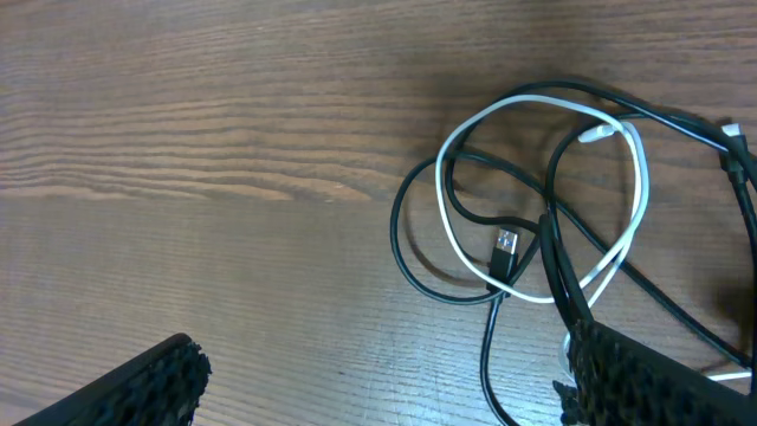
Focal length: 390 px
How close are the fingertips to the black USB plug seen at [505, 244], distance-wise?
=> about 0.161 metres
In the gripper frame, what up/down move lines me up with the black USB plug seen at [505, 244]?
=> down: 0.048 metres
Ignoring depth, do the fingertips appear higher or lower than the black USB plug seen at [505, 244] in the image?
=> lower
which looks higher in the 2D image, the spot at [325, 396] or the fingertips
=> the fingertips
